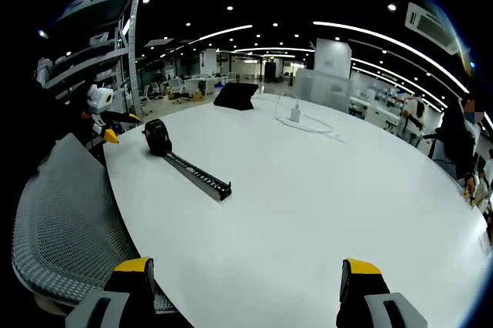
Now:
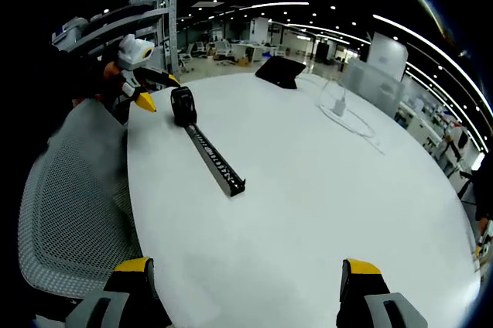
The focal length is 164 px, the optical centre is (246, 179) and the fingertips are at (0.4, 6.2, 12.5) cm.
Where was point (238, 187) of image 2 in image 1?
[225, 191]
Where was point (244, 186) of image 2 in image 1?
[230, 189]
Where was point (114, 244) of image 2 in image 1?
[108, 260]
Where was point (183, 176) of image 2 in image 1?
[172, 195]
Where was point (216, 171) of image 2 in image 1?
[201, 183]
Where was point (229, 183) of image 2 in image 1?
[217, 190]
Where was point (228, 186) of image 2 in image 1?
[217, 192]
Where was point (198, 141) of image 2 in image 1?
[178, 164]
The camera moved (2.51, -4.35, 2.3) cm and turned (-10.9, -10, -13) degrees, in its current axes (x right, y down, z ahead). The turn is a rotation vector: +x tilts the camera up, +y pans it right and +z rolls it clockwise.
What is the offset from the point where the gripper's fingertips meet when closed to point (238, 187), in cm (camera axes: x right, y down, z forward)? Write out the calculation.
Match in image 1: (225, 191)
Lens distortion: small
Corrected for the turn = (225, 191) rotated by (10.9, 10, 13) degrees = (255, 158)
Parallax in y = 158 - 187 = -29 px
Pixels from centre = 158 - 179 = -21 px
Depth = (focal length * move down - pixels from centre * move ahead) / parallax = (164 * (-4.35) - (-21) * 2.3) / (-29) = (-713.4 - (-48.3)) / (-29) = -665.1 / (-29) = 22.9 cm
Right of the camera = (x - centre x) * depth / focal length = (238 - 246) * 22.9 / 164 = -1.1 cm
Down from the camera = (y - centre y) * depth / focal length = (187 - 179) * 22.9 / 164 = 1.1 cm
Offset = (right, down, depth) - fingertips = (-1.1, 1.1, 22.9) - (0.4, 6.2, 12.5) = (-1.5, -5.1, 10.4) cm
Would the fingertips close on that exact spot? no
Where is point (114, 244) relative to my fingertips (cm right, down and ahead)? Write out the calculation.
Match in image 1: (108, 260)
Lens distortion: too large to triangulate
Depth by eye ≈ 15.6 cm
Right of the camera ≈ -18.1 cm
Down from the camera ≈ 9.0 cm
Offset = (right, down, depth) - fingertips = (-18.1, 9.0, 15.6) - (0.4, 6.2, 12.5) = (-18.5, 2.8, 3.1) cm
Would the fingertips close on that exact spot? no
